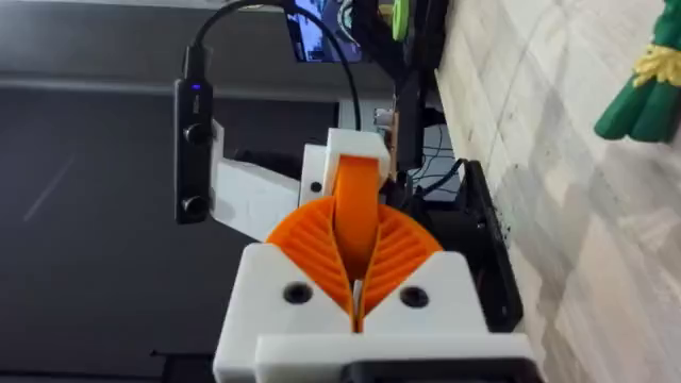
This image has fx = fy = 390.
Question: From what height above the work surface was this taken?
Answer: The camera is 17 centimeters above the work surface.

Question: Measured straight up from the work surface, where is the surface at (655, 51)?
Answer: Relative to the work surface, the height of the surface at (655, 51) is 2 centimeters.

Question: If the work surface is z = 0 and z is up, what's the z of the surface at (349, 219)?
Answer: The surface at (349, 219) is 16 centimeters above the work surface.

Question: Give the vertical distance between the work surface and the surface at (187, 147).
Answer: Relative to the work surface, the height of the surface at (187, 147) is 29 centimeters.

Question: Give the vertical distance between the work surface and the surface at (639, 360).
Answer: Measured up from the work surface, the surface at (639, 360) is at 0 centimeters.

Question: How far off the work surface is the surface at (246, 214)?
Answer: Relative to the work surface, the height of the surface at (246, 214) is 24 centimeters.

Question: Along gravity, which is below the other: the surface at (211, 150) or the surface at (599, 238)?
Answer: The one that's lower is the surface at (599, 238).

